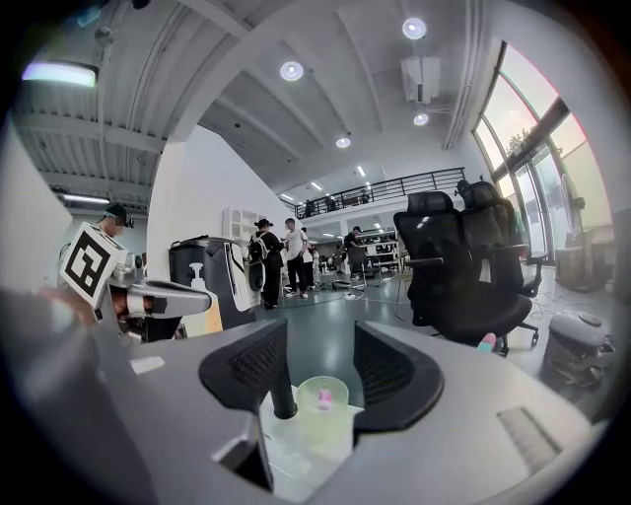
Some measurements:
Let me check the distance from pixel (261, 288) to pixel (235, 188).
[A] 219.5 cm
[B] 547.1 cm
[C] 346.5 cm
[A]
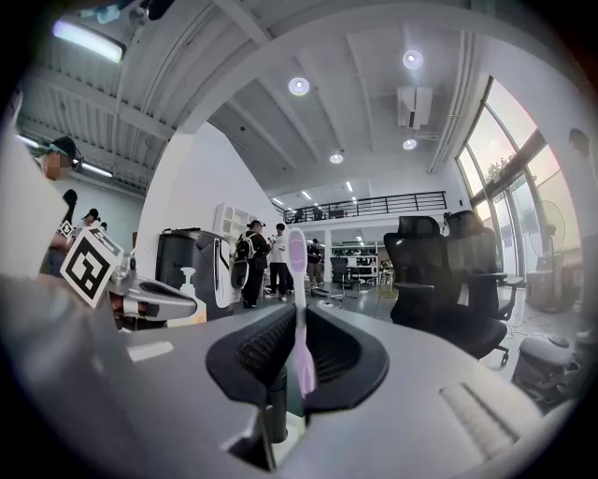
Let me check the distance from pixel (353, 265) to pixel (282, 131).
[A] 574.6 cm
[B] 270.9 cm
[A]
